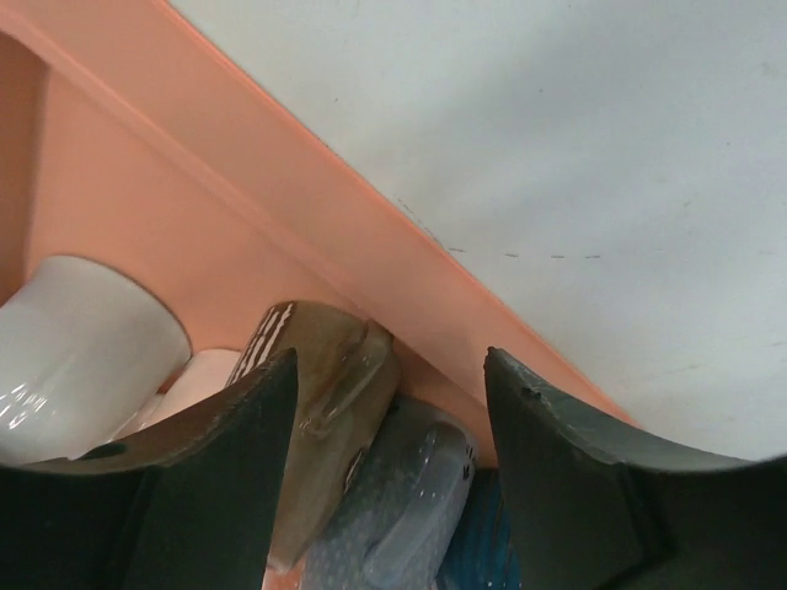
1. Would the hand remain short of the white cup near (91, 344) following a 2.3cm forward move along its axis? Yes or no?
yes
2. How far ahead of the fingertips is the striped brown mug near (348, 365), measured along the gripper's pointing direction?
~1.2cm
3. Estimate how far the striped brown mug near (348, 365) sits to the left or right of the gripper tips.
left by 1.6cm
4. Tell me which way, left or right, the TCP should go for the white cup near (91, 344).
left
